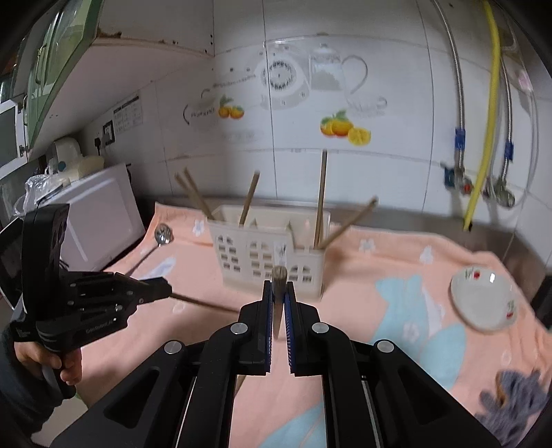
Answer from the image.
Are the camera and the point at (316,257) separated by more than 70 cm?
No.
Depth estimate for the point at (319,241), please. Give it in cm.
32.2 cm, roughly.
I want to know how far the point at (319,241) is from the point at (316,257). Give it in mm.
Roughly 29 mm in a straight line.
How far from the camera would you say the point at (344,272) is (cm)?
41.3 cm from the camera.
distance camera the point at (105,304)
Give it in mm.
Maybe 128 mm.
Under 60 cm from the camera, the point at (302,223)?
Yes.
